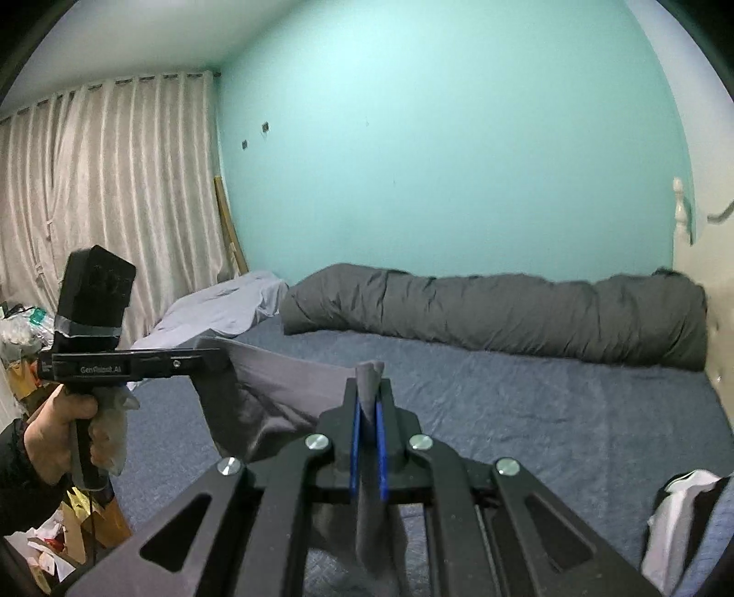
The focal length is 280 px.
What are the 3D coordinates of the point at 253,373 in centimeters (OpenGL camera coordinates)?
(-7.4, -3.7, -17.1)

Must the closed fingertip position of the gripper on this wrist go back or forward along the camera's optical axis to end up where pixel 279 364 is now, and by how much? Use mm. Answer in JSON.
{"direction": "forward", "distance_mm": 31}

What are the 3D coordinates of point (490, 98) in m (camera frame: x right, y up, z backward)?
(0.491, 0.869, -0.795)

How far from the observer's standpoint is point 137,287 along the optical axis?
144.3 cm

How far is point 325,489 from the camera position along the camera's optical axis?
6.3cm

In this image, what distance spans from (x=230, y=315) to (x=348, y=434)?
151.9 centimetres

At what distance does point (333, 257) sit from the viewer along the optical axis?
1.554 m

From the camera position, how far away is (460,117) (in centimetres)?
90.5

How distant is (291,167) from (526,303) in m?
1.454

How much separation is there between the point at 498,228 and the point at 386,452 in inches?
45.07

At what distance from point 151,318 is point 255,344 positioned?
3.424 ft

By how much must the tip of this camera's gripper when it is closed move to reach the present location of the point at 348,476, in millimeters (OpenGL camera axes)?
(-6, -6, 63)

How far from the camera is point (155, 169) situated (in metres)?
1.393

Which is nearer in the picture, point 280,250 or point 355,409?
point 355,409

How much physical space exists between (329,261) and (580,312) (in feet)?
4.197

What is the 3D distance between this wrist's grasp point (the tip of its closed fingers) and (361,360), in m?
0.841

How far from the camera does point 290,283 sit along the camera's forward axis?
72.60 inches

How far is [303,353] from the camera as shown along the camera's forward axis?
1077 mm

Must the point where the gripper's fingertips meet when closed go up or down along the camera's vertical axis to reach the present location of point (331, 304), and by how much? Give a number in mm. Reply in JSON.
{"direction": "up", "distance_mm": 86}

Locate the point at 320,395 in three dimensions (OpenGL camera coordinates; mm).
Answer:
(-25, -42, -145)

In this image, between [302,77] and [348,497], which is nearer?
[348,497]

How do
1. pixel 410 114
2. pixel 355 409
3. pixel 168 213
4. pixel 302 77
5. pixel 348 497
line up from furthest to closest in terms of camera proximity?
pixel 168 213
pixel 302 77
pixel 410 114
pixel 355 409
pixel 348 497

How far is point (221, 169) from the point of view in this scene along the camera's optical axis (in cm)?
187.0

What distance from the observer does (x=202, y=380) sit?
177 mm

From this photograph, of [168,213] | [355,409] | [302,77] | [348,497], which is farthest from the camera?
[168,213]

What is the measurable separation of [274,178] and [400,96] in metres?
0.971

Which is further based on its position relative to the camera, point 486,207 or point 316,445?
point 486,207
